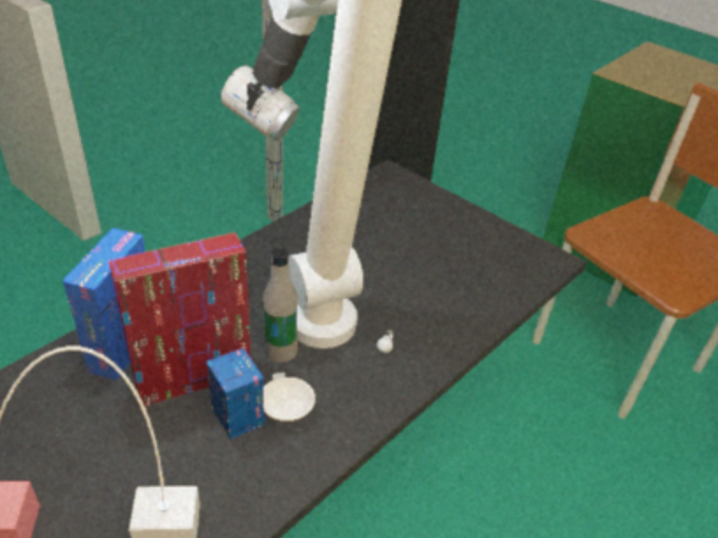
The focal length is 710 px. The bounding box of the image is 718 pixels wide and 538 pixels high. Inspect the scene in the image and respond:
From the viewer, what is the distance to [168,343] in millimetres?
1136

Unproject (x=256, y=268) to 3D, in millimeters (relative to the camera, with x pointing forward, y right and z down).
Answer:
(1505, -219, -1)

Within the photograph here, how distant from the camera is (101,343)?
3.889ft

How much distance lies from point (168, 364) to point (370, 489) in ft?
3.25

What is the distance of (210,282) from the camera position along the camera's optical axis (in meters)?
1.10

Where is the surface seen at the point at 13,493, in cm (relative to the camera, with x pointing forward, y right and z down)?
(97.8, -49.1, 31.8)

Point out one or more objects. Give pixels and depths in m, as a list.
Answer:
- jar (264,111): 1.360 m
- box (182,313): 1.111 m
- bowl (287,399): 1.227 m

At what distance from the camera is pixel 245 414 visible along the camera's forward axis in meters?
1.14

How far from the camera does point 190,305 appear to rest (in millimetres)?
1108

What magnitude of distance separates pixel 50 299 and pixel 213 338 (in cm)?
155.2

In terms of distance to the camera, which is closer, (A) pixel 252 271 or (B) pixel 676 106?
(A) pixel 252 271

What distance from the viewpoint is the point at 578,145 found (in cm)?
258.9

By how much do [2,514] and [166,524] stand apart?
0.22 metres

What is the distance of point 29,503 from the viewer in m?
0.99

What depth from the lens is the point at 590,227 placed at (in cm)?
222.3

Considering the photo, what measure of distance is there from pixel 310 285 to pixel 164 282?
0.28m
